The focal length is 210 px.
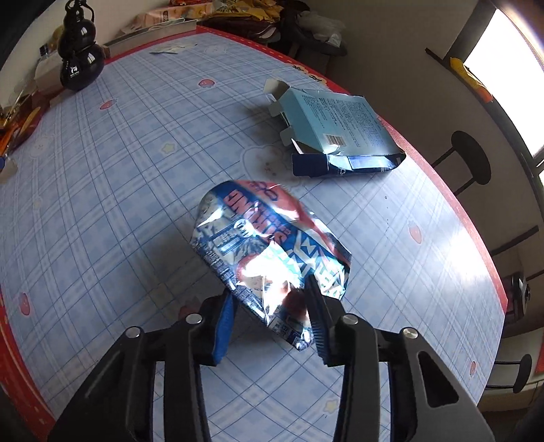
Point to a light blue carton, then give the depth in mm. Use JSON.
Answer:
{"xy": [336, 133], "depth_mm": 216}

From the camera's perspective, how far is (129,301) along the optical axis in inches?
4.99

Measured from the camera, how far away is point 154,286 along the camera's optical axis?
137mm

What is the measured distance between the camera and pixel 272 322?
4.18 inches

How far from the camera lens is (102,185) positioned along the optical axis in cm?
15.7

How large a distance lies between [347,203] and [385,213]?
5.2cm

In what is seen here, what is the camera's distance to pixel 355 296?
166mm

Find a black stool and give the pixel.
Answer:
[470,163]

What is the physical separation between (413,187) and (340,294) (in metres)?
0.22

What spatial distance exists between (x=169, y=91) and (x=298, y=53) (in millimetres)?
903

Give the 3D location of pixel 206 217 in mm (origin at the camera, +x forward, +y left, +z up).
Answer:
(120, 38, 5)

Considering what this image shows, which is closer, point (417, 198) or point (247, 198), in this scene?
point (247, 198)

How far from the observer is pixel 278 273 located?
4.46 inches

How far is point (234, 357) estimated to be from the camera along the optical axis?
0.13 meters

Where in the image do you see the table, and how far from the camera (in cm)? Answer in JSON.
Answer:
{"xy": [101, 211], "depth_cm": 14.8}

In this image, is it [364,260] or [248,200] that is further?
[364,260]

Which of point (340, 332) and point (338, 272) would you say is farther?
point (338, 272)

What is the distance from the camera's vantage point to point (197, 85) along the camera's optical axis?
24.5cm

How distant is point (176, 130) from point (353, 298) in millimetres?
248

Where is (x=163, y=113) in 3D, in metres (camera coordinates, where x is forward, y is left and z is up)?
(0.210, 0.135, 0.142)

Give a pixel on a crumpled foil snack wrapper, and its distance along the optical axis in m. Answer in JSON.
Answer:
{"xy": [268, 245], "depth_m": 0.118}
